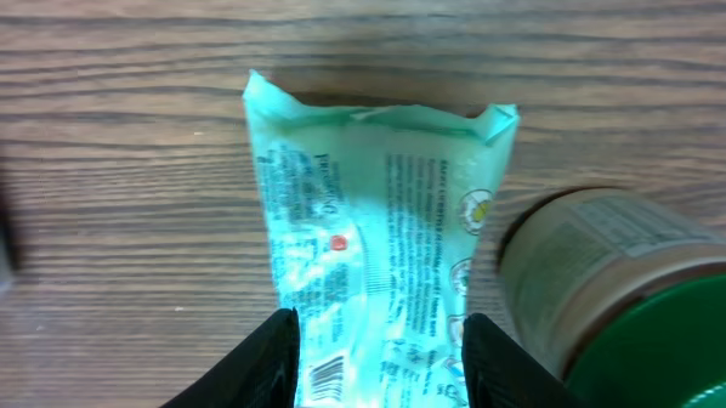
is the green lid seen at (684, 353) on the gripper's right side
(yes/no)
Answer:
Yes.
